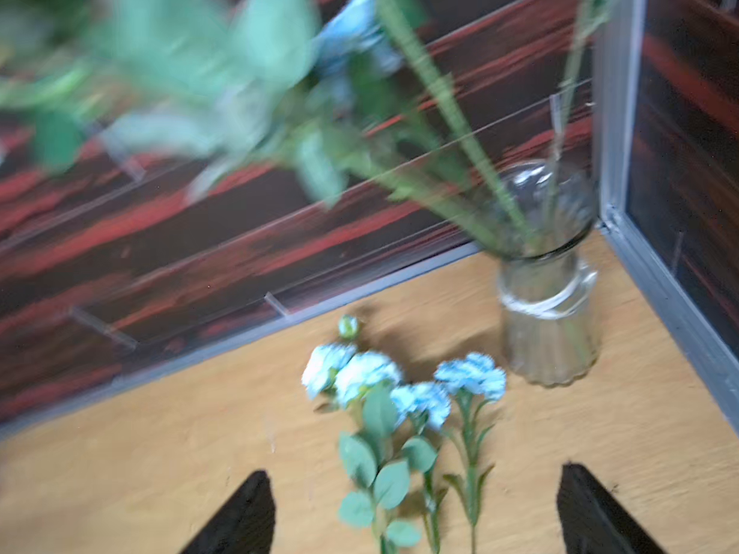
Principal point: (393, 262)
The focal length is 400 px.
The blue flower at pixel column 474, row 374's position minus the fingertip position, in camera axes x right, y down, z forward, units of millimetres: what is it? 69, 59, 319
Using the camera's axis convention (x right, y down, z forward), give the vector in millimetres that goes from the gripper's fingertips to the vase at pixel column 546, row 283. 113, -32, 233
